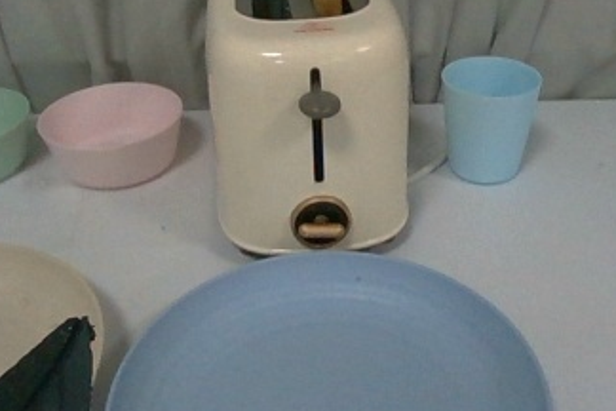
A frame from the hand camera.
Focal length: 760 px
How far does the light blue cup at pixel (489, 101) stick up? 8.1 centimetres
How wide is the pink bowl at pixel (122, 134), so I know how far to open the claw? 11.1 centimetres
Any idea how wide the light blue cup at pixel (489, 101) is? 6.5 centimetres
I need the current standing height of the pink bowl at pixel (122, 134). 4.4 centimetres
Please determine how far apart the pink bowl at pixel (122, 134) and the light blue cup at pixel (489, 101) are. 31.8 centimetres
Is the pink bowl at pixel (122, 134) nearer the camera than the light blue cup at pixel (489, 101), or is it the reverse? the light blue cup
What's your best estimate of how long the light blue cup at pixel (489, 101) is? 10.2 centimetres
